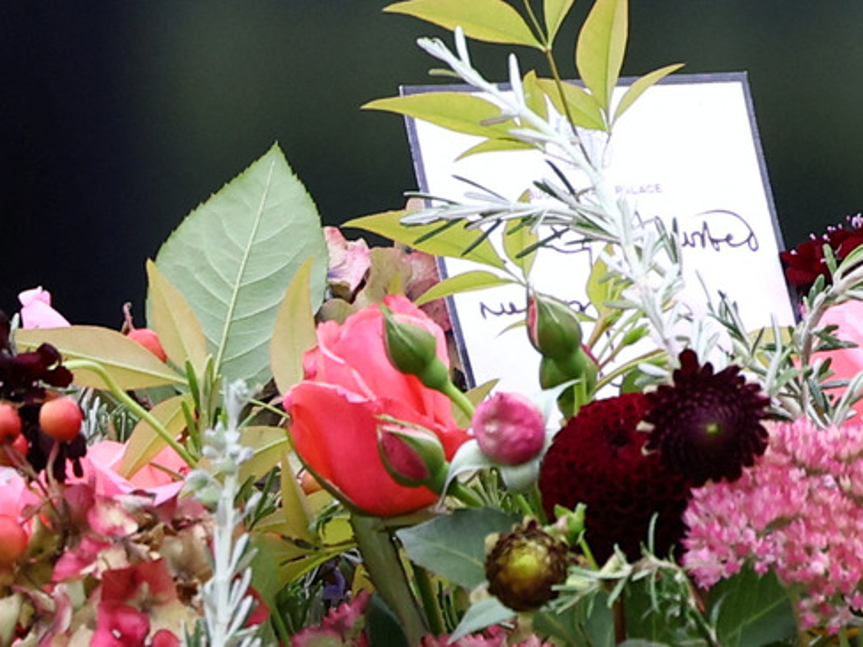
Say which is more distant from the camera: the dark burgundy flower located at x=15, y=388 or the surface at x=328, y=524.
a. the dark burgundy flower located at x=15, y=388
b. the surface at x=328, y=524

b.

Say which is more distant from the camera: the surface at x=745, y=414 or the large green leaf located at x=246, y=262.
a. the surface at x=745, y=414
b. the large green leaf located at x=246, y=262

b.

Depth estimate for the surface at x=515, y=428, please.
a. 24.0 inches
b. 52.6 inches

a.

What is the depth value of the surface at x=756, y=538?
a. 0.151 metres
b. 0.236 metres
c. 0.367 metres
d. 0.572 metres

d.

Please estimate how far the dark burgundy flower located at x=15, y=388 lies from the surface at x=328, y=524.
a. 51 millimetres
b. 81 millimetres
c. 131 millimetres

c.

